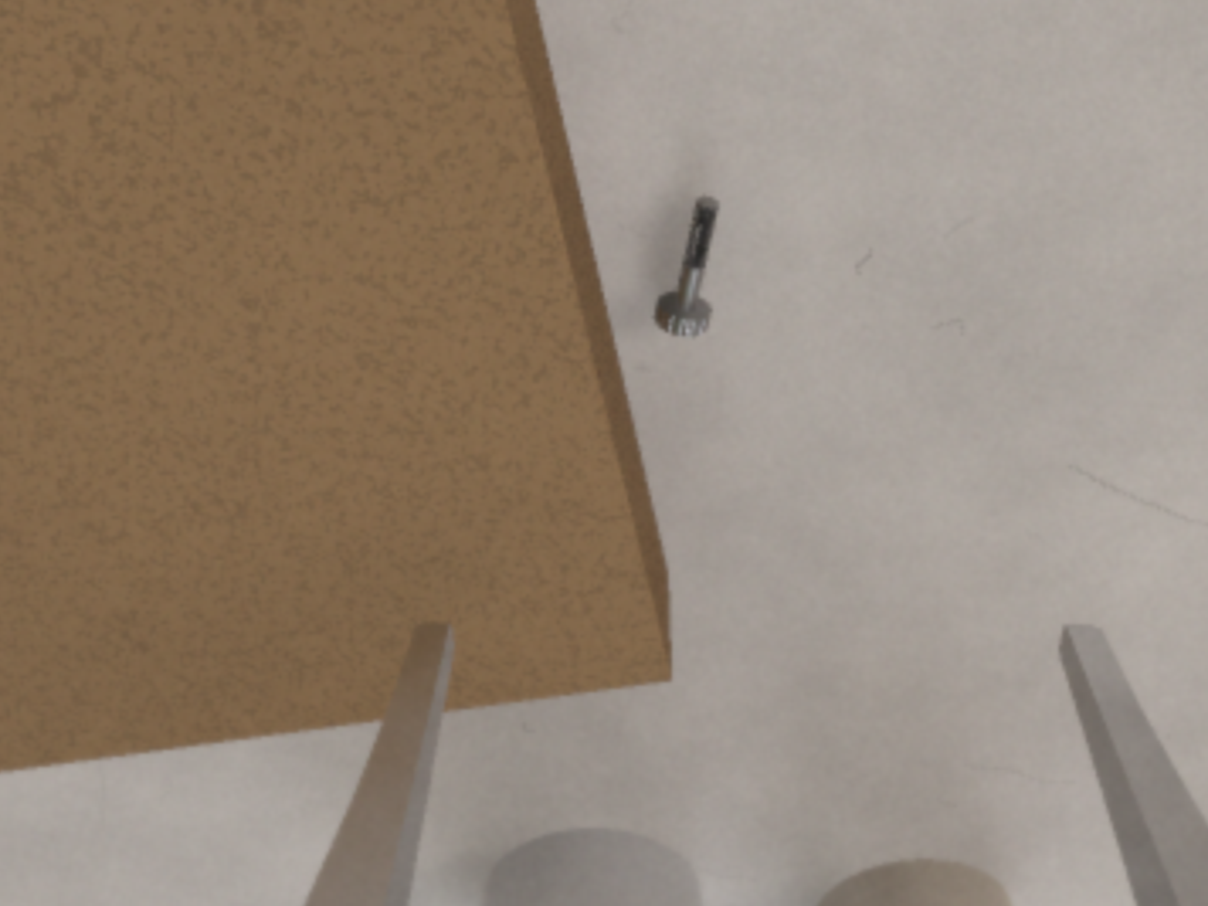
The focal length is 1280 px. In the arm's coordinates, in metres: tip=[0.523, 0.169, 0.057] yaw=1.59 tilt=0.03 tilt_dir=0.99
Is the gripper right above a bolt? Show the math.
Bolt: at (687, 300)
Going straight down, the gripper lands at: (717, 277)
Gap right in the image ≈ -0.005 m
Gap up in the image ≈ -0.001 m
Image right, in the arm's axes = (cos(yaw), sin(yaw)) = (cos(1.59), sin(1.59)) = (-0.019, 1.000)
Image up, in the arm's axes = (-sin(yaw), cos(yaw)) = (-1.000, -0.019)
Move = gap right × image right + gap up × image up = -0.005 × (-0.019, 1.000) + (-0.001) × (-1.000, -0.019) = (0.001, -0.005) m
Target = tip + move = (0.523, 0.169) + (0.001, -0.005) = (0.524, 0.164) m
Length of the move = √(0.001² + (-0.005)²) = 0.005 m
Lined up (within 0.02 m)? 0.005 < 0.02, so yes
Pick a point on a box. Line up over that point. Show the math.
Box: at (72, 191)
Going straight down, the gripper lands at: (717, 277)
Gap right in the image ≈ -0.091 m
Gap up in the image ≈ 0.032 m
Image right, in the arm's axes = (cos(yaw), sin(yaw)) = (cos(1.59), sin(1.59)) = (-0.019, 1.000)
Image up, in the arm's axes = (-sin(yaw), cos(yaw)) = (-1.000, -0.019)
Move = gap right × image right + gap up × image up = -0.091 × (-0.019, 1.000) + 0.032 × (-1.000, -0.019) = (-0.030, -0.092) m
Target = tip + move = (0.523, 0.169) + (-0.030, -0.092) = (0.493, 0.077) m
Length of the move = √((-0.030)² + (-0.092)²) = 0.097 m
Lined up to begin with (within 0.02 m)? 0.097 ≥ 0.02, so no
